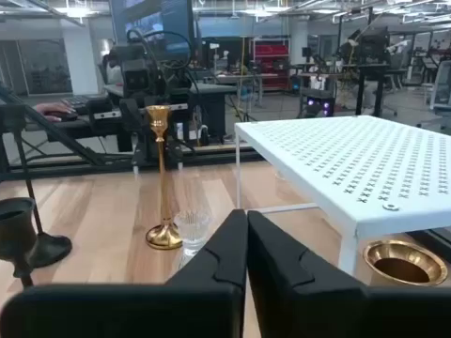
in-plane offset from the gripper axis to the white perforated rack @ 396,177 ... right: 12.9 cm; down: 3.3 cm
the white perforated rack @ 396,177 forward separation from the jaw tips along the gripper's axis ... 12.6 cm
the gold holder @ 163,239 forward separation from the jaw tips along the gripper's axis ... 27.4 cm
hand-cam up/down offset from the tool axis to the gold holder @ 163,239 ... down: 18.6 cm
